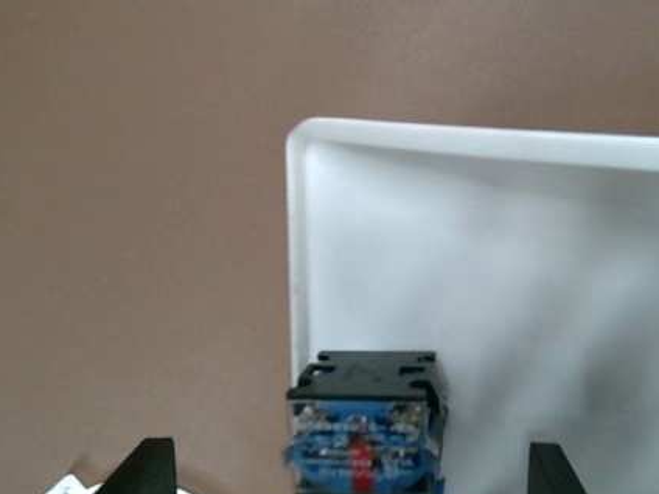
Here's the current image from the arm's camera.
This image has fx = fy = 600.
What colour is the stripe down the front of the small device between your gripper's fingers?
Red.

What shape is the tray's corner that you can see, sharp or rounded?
Rounded.

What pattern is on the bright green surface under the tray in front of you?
The surface is plain brown, not green.

Depth estimate for pixel <644, 67>, please. Give it in centimetres.
around 31.0 centimeters

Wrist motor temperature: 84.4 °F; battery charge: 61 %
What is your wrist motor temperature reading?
My wrist motor temperature reads 84.4 °F.

Is pixel <196, 460> set back farther from the camera than pixel <471, 25>? Yes or no?
yes

